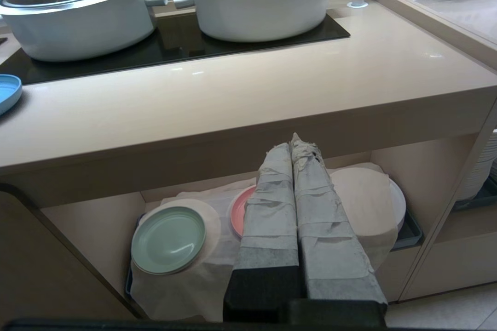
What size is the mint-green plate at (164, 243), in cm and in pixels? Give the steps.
True span ≈ 18.9 cm
Edge pixels: (133, 260), (203, 222)
Span in pixels = √((203 - 133)² + (260 - 222)²) = 80 px
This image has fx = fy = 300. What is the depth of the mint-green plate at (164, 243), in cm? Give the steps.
Distance = focal length · true span / span in pixels = 300 · 18.9 / 80 = 70.9 cm
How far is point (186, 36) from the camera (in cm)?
70.2
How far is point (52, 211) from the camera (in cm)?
50.2
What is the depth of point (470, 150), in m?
0.562
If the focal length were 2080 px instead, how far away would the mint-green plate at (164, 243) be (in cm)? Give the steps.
Distance = focal length · true span / span in pixels = 2080 · 18.9 / 80 = 491.4 cm
